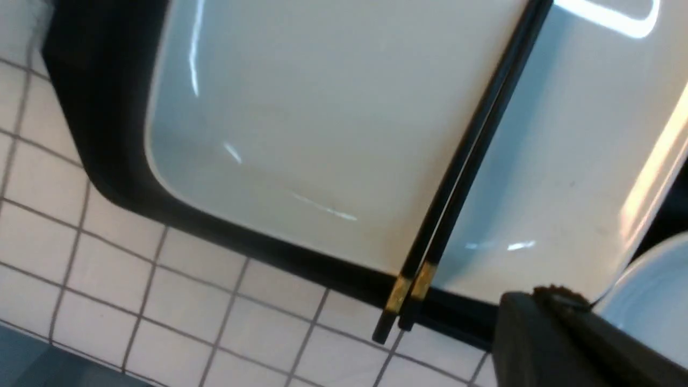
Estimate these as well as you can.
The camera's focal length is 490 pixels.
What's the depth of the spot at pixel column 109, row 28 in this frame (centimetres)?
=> 24.0 centimetres
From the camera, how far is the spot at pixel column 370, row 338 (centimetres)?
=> 27.9 centimetres
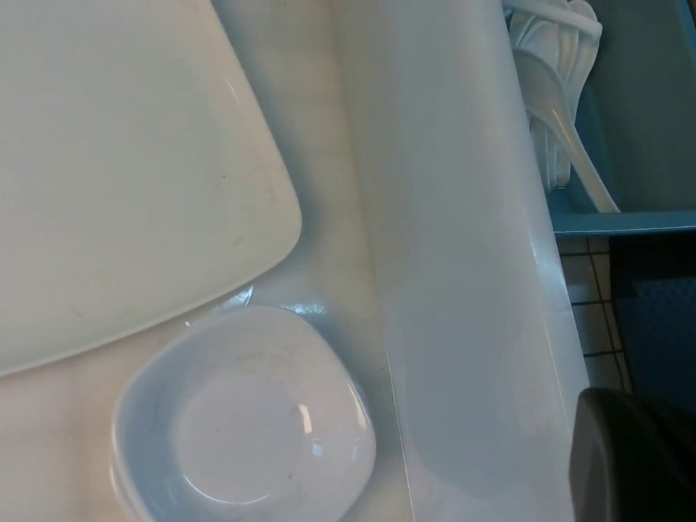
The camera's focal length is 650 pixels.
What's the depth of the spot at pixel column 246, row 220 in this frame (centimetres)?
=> 40.9 centimetres
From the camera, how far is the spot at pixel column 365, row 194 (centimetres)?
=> 44.5 centimetres
